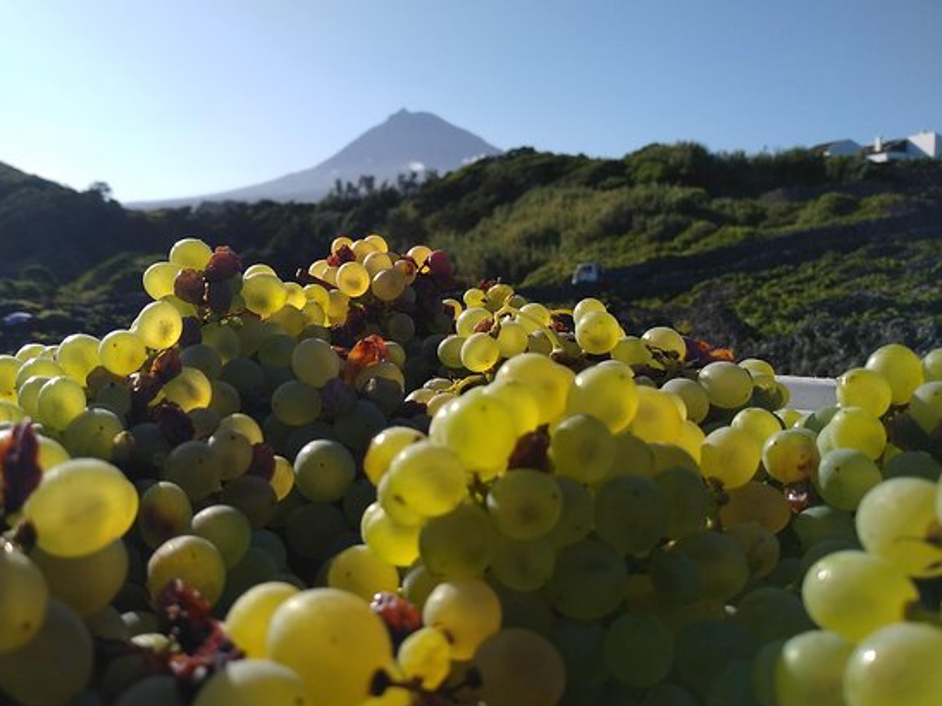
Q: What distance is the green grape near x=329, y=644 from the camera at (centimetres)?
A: About 15.8 cm
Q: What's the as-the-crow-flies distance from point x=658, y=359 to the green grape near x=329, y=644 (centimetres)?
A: About 5.7 cm
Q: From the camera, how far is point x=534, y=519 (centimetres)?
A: About 15.9 cm
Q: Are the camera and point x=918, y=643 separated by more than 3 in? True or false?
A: True
